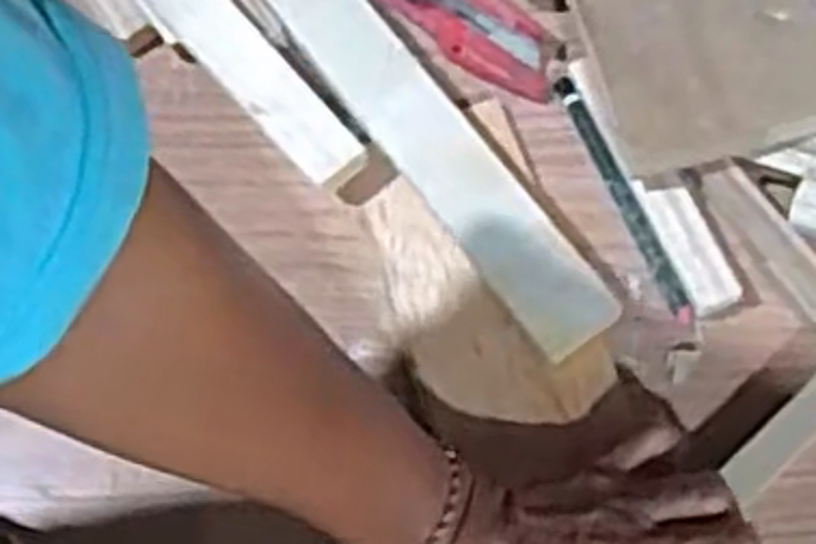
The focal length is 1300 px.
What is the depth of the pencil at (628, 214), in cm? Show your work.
Opposite edges: (560, 77), (688, 322)
Actual span across the view ≈ 11.2 cm
Span in the image = √((688 − 560)² + (322 − 77)²) = 276 px
Depth = focal length × actual span / span in the image = 1300 × 11.2 / 276 = 52.8 cm
